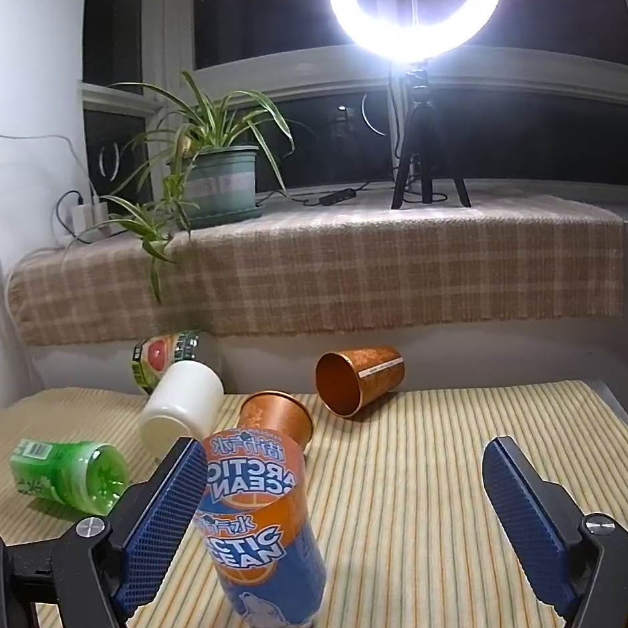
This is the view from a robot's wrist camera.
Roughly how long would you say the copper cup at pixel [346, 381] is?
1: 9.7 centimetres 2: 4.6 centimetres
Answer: 1
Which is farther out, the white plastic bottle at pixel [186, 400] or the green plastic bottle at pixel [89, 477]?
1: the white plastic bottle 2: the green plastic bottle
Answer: 1
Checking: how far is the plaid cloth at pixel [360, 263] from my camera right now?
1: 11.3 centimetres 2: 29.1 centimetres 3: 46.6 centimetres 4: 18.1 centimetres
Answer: 3
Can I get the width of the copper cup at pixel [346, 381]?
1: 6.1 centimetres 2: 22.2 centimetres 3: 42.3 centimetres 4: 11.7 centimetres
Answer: 1
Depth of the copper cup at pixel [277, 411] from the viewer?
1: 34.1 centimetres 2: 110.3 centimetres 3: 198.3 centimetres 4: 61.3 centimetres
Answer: 1
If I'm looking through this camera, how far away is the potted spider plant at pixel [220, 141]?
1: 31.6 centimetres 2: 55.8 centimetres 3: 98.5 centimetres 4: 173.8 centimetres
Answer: 2
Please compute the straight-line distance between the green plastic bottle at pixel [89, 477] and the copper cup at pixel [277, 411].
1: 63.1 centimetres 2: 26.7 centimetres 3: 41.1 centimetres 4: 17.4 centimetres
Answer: 4
